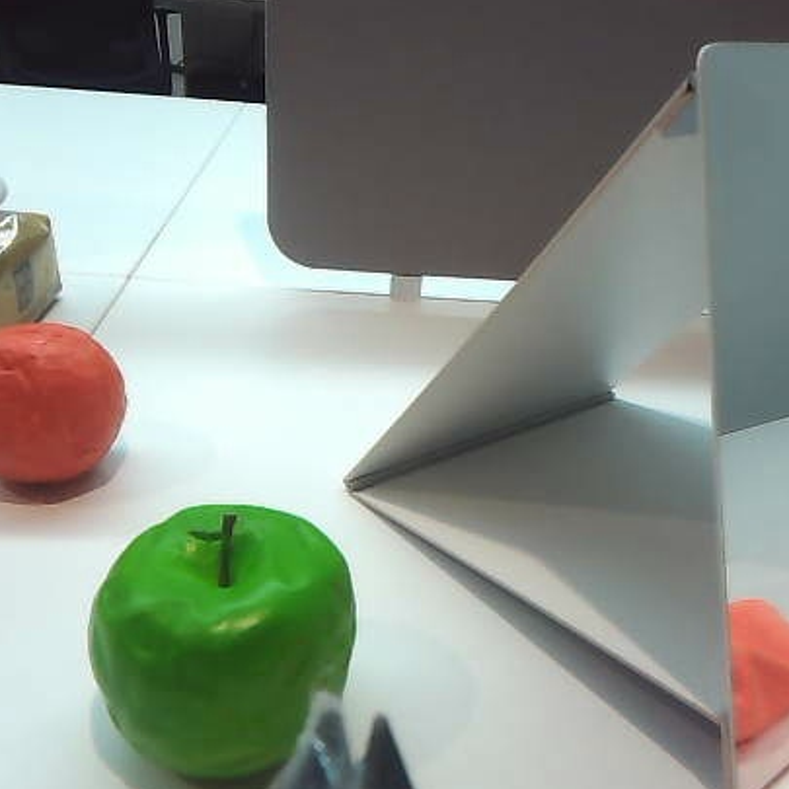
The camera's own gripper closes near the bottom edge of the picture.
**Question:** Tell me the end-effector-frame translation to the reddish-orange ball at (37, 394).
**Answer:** Left 0.160 m, down 0.099 m, forward 0.259 m

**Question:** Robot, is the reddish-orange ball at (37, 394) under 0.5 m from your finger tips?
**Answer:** Yes

